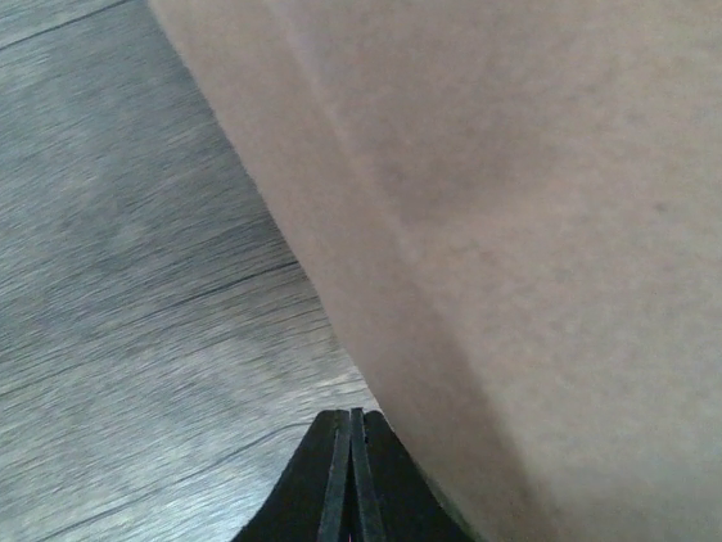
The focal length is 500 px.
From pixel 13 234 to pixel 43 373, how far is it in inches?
1.48

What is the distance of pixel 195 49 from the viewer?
125 mm

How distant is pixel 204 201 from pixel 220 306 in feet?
0.094

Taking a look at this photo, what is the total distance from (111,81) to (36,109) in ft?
0.069

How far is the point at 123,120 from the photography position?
0.430 feet

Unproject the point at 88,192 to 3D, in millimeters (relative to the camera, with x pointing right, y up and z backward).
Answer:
(-73, 21, -130)

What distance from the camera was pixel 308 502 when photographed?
62 mm

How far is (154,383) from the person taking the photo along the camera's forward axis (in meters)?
0.132

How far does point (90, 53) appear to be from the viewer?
0.130 meters

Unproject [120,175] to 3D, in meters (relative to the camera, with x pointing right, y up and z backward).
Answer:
(-0.065, 0.026, -0.131)

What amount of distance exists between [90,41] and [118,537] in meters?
0.133

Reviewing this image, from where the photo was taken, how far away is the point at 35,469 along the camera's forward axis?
12.9 cm

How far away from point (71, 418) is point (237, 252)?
6.2 cm

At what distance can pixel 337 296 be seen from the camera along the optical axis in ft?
0.405

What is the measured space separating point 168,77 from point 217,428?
0.096m

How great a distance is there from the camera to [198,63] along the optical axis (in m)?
0.127

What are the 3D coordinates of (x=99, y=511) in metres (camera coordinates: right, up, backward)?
(-0.069, -0.064, -0.130)

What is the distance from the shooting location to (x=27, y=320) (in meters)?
0.129
